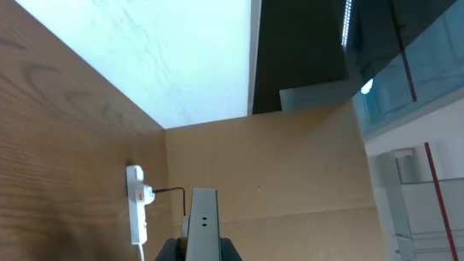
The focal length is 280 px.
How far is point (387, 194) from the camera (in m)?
3.10
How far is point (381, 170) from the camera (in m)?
3.17
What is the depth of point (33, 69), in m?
0.44
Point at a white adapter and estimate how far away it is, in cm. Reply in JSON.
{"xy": [141, 196], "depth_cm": 71.0}
